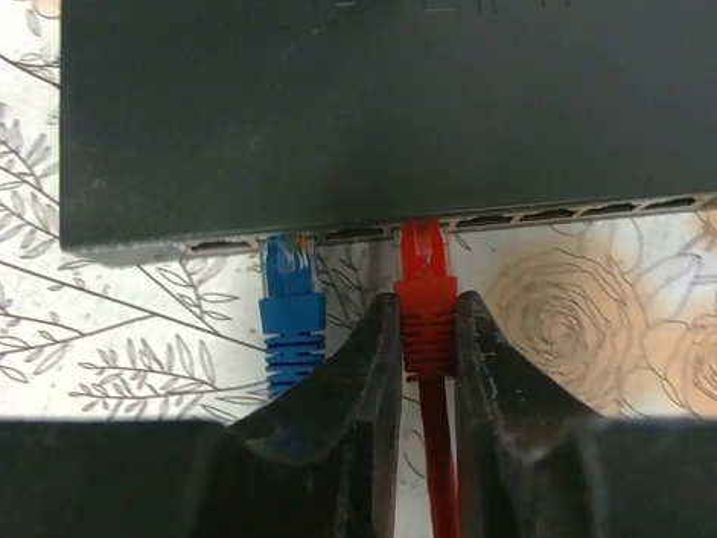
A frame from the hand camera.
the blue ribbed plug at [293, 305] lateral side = left
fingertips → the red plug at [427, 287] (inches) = 0.6
